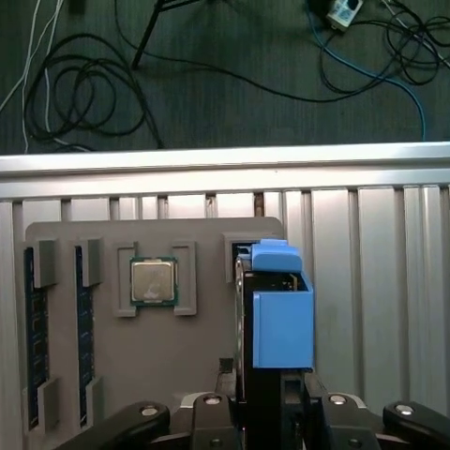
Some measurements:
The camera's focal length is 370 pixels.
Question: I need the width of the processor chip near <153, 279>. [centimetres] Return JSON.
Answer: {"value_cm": 3.6}

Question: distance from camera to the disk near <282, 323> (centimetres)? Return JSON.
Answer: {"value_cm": 11.7}

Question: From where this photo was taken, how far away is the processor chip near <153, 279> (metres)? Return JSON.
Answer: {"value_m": 0.286}

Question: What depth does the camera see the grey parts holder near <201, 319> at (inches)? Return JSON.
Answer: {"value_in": 11.7}

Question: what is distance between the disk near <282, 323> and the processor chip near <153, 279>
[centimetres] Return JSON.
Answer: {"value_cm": 18.9}

